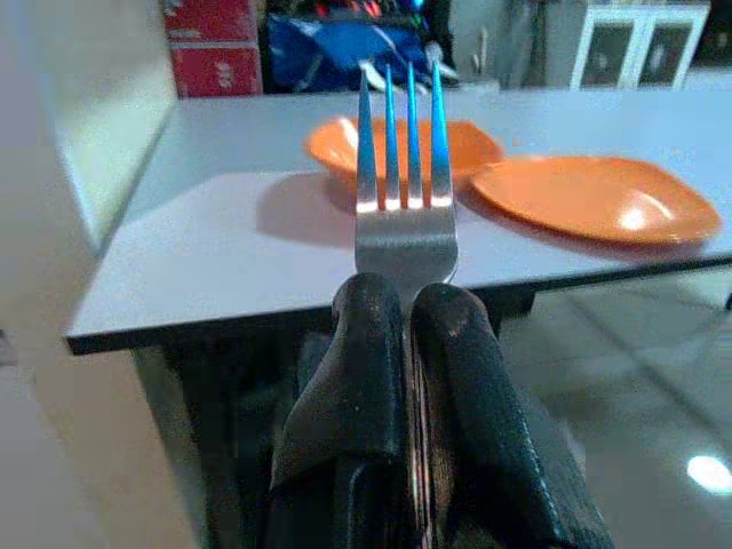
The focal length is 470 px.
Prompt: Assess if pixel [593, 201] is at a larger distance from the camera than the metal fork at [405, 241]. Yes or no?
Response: Yes.

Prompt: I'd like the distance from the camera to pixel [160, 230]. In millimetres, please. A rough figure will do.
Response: About 375 millimeters.

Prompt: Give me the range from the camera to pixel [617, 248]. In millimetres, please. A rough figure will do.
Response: About 382 millimeters.

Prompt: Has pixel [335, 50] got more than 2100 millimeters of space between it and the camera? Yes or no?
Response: No.

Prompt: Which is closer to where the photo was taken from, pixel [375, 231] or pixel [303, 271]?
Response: Pixel [375, 231].

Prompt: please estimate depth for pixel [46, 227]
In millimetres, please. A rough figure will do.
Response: About 355 millimeters.

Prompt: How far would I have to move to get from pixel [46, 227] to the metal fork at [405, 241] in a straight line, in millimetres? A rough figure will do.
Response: About 354 millimeters.

